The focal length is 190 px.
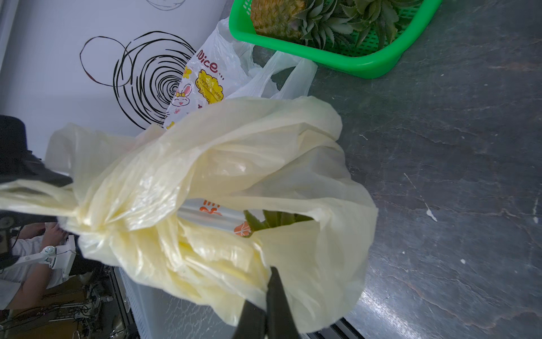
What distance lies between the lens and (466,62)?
0.25 metres

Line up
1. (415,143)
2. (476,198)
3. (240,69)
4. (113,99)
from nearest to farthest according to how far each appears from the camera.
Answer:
(476,198) → (415,143) → (240,69) → (113,99)

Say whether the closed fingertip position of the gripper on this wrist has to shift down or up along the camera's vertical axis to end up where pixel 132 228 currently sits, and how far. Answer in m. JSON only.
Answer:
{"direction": "up", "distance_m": 0.026}

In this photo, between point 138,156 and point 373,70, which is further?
point 373,70

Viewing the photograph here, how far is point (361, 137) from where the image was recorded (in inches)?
12.37

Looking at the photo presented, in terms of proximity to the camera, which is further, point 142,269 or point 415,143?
point 415,143

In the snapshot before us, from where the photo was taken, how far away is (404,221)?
26.5 cm

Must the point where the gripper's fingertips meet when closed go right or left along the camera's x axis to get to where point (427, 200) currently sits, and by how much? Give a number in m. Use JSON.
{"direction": "right", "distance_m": 0.217}

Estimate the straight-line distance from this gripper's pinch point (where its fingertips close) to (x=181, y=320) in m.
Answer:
0.55

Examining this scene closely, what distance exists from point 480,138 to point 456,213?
0.09 meters

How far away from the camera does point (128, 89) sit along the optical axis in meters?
0.59

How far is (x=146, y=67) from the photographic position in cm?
59.8

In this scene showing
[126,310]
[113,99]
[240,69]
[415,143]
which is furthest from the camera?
[126,310]

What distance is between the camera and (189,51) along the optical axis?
2.173ft

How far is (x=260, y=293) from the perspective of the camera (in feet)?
0.24

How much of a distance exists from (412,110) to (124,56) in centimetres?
72.2

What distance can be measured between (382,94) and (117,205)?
14.21 inches

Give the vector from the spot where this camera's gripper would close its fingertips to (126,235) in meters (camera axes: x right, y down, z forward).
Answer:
(-0.065, -0.022, -0.008)

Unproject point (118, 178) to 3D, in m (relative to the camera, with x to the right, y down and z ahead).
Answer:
(-0.067, 0.004, 0.087)

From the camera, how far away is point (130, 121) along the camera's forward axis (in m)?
0.63

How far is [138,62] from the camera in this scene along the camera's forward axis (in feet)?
1.90

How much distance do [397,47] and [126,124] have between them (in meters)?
0.73

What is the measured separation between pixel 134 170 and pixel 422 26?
0.986ft

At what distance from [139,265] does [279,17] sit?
1.305ft

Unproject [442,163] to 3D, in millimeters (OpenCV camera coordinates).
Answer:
(236, -6, 252)

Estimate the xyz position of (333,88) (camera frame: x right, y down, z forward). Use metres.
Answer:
(0.128, -0.141, 0.355)

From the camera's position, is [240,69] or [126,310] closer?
[240,69]
